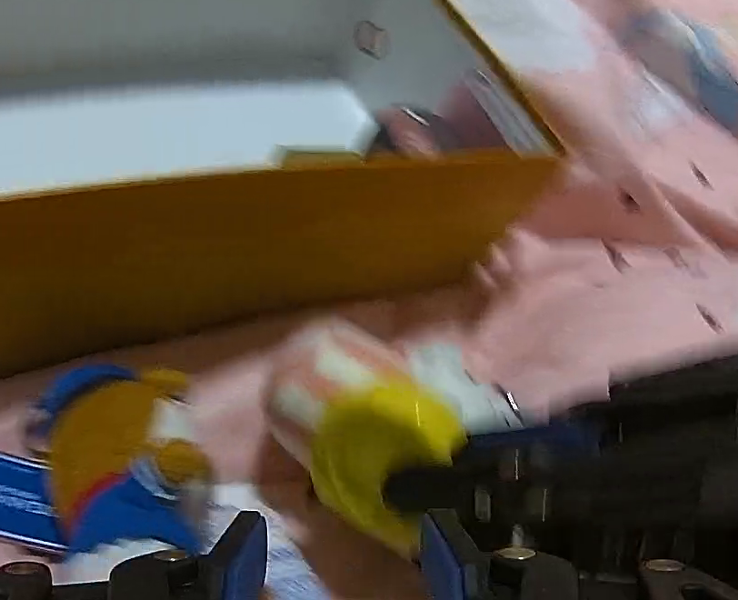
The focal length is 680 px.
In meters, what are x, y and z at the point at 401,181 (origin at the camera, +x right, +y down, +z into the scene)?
(0.014, -0.052, 0.291)

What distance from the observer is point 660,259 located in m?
0.405

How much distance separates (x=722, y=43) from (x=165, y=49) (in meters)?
0.432

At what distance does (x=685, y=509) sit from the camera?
122mm

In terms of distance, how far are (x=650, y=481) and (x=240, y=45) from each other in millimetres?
415

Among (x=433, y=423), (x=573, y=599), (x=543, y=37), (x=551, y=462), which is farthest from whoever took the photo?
(x=543, y=37)

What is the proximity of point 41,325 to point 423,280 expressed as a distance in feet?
0.711

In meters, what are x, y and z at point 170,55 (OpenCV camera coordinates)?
(-0.134, -0.170, 0.428)

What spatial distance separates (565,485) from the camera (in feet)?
0.506

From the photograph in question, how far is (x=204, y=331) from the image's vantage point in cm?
32.0

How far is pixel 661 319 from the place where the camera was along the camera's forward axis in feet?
1.088

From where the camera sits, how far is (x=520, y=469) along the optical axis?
0.168 meters

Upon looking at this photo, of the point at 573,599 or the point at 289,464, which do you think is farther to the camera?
the point at 289,464

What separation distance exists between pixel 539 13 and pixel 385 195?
0.229 m

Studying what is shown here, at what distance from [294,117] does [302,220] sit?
0.647ft

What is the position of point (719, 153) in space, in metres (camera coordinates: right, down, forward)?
(0.253, -0.111, 0.438)

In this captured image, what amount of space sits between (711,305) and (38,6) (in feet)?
1.380

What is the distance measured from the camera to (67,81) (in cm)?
38.7

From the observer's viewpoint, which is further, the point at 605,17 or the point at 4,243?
the point at 605,17

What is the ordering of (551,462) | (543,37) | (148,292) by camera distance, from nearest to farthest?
(551,462) < (148,292) < (543,37)

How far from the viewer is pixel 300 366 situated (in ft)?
0.825

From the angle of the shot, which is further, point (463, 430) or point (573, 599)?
point (463, 430)

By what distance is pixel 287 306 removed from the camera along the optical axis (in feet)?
1.120
